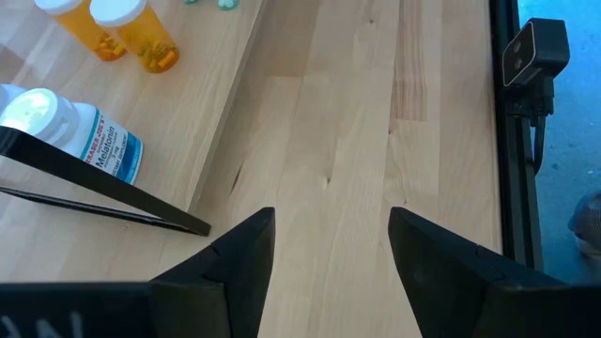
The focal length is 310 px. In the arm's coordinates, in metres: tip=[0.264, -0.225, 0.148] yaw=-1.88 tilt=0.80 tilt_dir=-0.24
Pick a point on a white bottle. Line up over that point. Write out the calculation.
White bottle: at (69, 125)
Going straight down, the gripper lands at: (329, 277)
Error right in the picture ≈ -0.165 m
Error up in the picture ≈ 0.081 m
Picture right, in the arm's axes = (cos(yaw), sin(yaw)) = (cos(-1.88), sin(-1.88)) = (-0.304, -0.953)
Picture up, in the arm's axes = (-sin(yaw), cos(yaw)) = (0.953, -0.304)
Move = error right × picture right + error up × picture up = -0.165 × (-0.304, -0.953) + 0.081 × (0.953, -0.304) = (0.127, 0.133) m
New position = tip + move = (0.264, -0.225) + (0.127, 0.133) = (0.391, -0.092) m
Distance to move = √(0.127² + 0.133²) = 0.184 m
Lined up before moving (within 0.02 m)? 0.184 ≥ 0.02, so no
